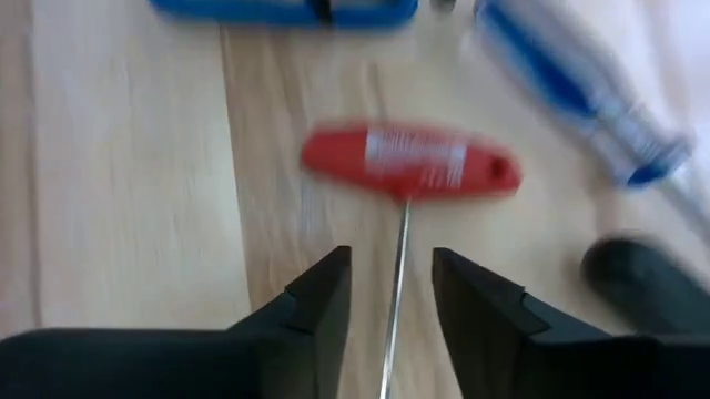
[request] In terms of distance to the camera, which is greater: the red T-handled key @ (411, 163) or point (672, 205)?
[reply] point (672, 205)
[request] Point (85, 190) vs point (298, 292), which is nearer the lens?
[reply] point (298, 292)
[request] 9cm — is point (434, 94) closer than that to the camera?
[reply] no
[request] Point (227, 71) — depth? Roughly is fine.
[reply] 13cm
[request] Estimate the distance from the camera to point (616, 85). Roughly is fine.
[reply] 12cm
[request] How much distance lies between the red T-handled key @ (411, 163) and point (227, 71), point to point? Roughly is fine.
[reply] 8cm
[request] From point (369, 72), how far is point (434, 94)? Roughly is fine.
[reply] 3cm
